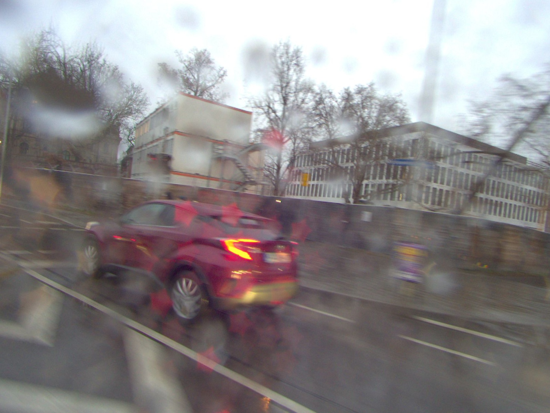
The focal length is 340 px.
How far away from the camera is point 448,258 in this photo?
13.8 metres

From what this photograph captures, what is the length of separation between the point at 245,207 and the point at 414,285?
13334mm

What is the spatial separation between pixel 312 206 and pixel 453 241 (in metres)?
6.97

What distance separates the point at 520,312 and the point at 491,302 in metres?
0.80

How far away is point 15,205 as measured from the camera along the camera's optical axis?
5.42 metres

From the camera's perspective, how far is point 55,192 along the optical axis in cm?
568

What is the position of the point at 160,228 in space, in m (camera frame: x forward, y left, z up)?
(4.73, 1.58, -0.29)

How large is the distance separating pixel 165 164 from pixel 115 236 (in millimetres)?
7712

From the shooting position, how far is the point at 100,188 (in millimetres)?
19043

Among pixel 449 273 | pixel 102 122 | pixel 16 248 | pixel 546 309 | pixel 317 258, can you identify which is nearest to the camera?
pixel 16 248

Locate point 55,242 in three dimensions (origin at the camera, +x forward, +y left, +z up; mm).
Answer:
(5624, 3596, -564)

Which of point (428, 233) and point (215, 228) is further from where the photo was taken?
point (428, 233)

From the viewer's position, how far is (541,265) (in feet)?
55.2

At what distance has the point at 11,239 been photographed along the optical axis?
5386 mm

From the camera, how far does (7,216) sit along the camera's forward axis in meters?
5.35

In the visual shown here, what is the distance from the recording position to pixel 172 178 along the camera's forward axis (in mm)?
25046

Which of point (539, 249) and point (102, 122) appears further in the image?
point (102, 122)

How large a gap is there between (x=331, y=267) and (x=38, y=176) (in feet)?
26.1

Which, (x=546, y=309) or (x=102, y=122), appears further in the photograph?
(x=102, y=122)

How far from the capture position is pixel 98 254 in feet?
18.9

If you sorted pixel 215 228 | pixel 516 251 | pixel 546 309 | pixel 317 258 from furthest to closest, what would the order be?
pixel 516 251
pixel 317 258
pixel 546 309
pixel 215 228

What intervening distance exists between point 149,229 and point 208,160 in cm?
2202

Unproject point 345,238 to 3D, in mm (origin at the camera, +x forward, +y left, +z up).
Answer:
(16415, -3422, -1501)
